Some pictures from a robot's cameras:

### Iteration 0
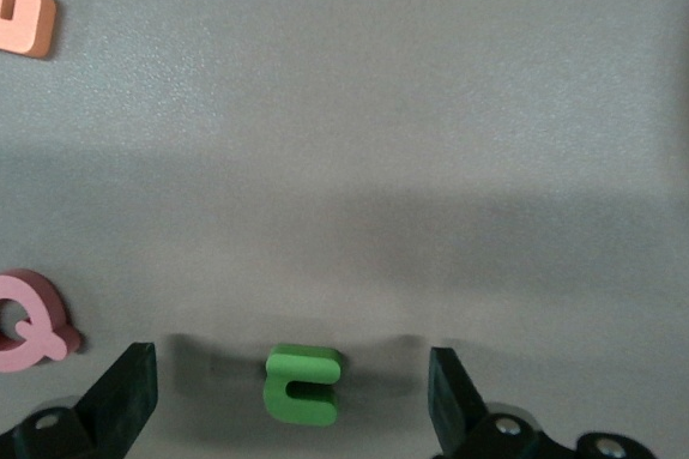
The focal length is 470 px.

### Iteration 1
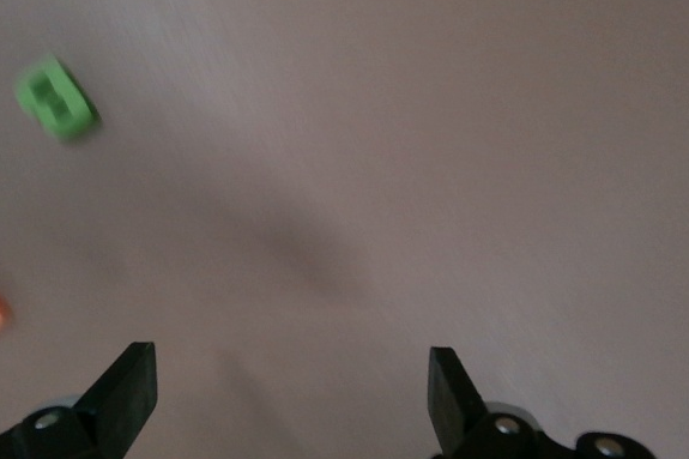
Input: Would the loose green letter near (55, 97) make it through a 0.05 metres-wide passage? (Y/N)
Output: Y
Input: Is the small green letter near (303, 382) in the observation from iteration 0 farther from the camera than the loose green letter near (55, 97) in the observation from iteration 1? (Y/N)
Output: N
